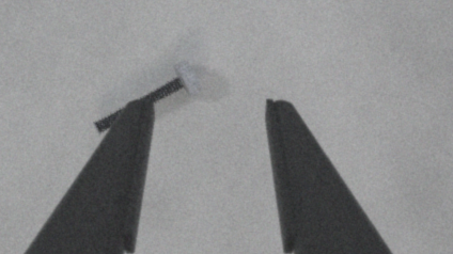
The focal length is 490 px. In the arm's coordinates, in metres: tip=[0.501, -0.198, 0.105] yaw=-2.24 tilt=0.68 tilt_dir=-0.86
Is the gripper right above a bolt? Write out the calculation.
Bolt: at (167, 89)
Where the gripper would land if lowered vertically: (175, 108)
Gap right in the picture ≈ -0.005 m
Gap up in the picture ≈ 0.008 m
Picture right, in the arm's axes = (cos(yaw), sin(yaw)) = (cos(-2.24), sin(-2.24)) = (-0.620, -0.784)
Picture up, in the arm's axes = (-sin(yaw), cos(yaw)) = (0.784, -0.620)
Move = gap right * picture right + gap up * picture up = -0.005 * (-0.620, -0.784) + 0.008 * (0.784, -0.620) = (0.009, -0.001) m
Target = tip + move = (0.501, -0.198) + (0.009, -0.001) = (0.510, -0.199) m
Distance to move = sqrt(0.009^2 + (-0.001)^2) = 0.009 m
Lined up (within 0.02 m)? 0.009 < 0.02, so yes
